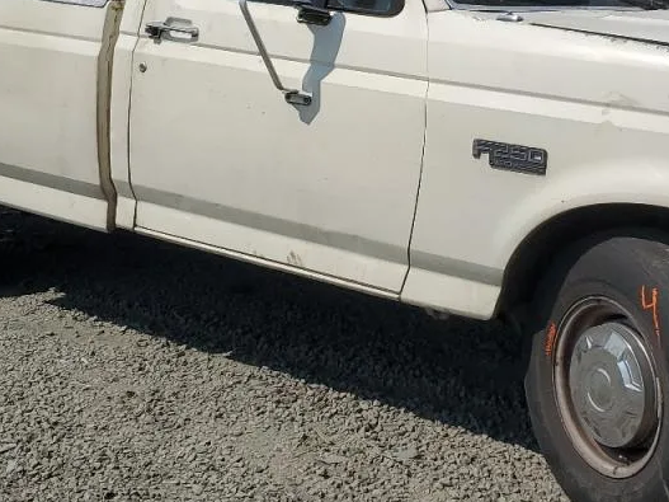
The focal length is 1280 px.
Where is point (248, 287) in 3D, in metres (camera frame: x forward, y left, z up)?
(6.12, 0.41, -0.17)

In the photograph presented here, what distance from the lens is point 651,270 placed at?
3.57 meters

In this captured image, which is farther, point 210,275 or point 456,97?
point 210,275

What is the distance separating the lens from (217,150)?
4.57m

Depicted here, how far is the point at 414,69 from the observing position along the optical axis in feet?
13.3

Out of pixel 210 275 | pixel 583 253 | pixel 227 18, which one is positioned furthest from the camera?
pixel 210 275

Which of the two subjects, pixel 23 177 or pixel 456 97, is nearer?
pixel 456 97

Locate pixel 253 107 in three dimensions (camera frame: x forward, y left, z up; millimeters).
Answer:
(4449, 280, 498)

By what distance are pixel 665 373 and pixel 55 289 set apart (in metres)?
3.41

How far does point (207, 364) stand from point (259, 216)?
91 centimetres

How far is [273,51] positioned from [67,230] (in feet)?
10.5

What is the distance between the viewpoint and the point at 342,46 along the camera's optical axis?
167 inches

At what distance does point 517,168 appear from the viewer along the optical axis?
12.6 feet

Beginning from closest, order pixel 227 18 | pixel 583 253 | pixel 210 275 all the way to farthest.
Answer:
pixel 583 253 < pixel 227 18 < pixel 210 275

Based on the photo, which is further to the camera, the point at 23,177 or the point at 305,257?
the point at 23,177

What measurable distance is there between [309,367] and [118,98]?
1.30 metres

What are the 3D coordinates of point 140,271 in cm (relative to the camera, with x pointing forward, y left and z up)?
(640, 96, -10)

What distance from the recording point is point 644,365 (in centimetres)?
366

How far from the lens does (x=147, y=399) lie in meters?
4.82

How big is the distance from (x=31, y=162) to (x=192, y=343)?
99 centimetres

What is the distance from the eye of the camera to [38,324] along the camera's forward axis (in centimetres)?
563

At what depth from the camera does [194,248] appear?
15.9 ft
